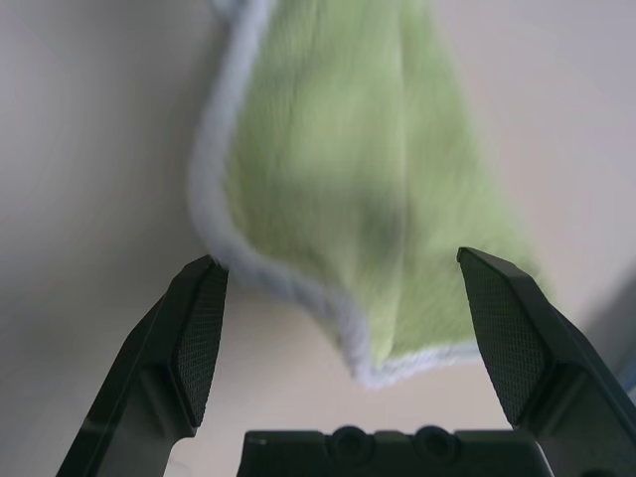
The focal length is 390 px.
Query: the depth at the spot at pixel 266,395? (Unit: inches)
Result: 5.8 inches
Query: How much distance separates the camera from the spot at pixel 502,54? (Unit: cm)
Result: 15.8 centimetres
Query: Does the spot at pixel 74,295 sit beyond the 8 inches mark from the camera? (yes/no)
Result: No
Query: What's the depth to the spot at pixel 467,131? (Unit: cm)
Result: 16.3 centimetres
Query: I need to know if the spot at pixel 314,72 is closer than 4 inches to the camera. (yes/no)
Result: No
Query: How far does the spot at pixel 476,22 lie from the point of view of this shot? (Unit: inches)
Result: 6.1 inches
